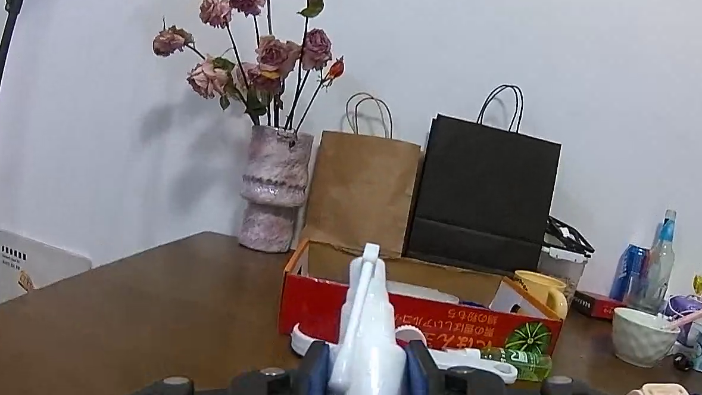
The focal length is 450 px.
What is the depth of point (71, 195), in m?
0.995
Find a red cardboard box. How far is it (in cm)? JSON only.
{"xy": [419, 319], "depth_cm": 48.1}
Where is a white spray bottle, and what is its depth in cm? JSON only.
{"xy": [368, 369], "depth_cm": 13.0}
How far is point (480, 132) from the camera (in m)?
0.804
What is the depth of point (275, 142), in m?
0.813
